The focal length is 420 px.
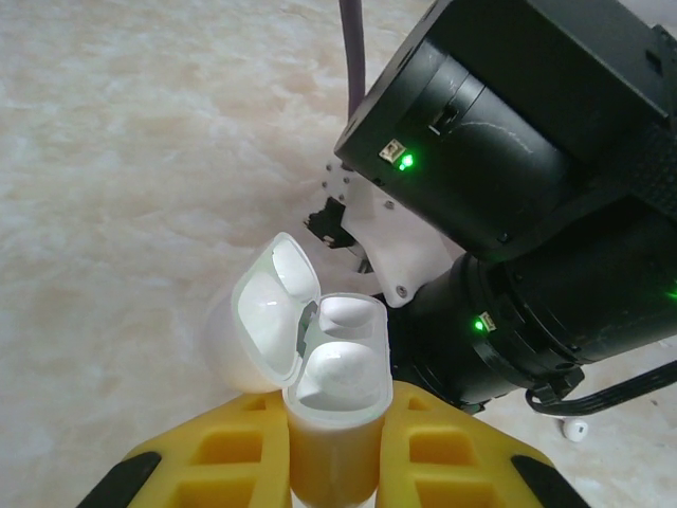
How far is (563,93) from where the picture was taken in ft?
0.30

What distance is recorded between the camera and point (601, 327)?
12.6cm

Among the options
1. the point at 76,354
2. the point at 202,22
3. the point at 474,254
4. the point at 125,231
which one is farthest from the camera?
the point at 202,22

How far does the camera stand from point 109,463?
0.23 meters

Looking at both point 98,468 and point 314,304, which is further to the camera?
point 98,468

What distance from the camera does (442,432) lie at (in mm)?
70

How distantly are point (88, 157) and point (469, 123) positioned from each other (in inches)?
13.39

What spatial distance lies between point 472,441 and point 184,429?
0.05m

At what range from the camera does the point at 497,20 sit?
0.09 metres

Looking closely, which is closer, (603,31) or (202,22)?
(603,31)

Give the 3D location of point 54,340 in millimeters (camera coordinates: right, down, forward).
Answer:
(-175, 52, 261)

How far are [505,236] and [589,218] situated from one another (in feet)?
0.09

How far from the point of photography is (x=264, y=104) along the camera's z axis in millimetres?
408

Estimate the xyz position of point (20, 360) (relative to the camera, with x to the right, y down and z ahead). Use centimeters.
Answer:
(-19.0, 6.3, 25.1)

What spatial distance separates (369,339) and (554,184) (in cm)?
6.2

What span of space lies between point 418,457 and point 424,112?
7.4cm

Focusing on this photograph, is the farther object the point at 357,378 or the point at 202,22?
the point at 202,22

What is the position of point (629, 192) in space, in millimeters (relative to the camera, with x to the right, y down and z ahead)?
(70, -15, 96)

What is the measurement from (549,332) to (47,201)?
0.34 metres

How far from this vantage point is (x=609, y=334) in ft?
0.41

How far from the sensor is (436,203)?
113 mm

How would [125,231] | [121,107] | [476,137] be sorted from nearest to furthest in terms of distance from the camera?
1. [476,137]
2. [125,231]
3. [121,107]

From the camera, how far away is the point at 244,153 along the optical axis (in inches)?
14.56
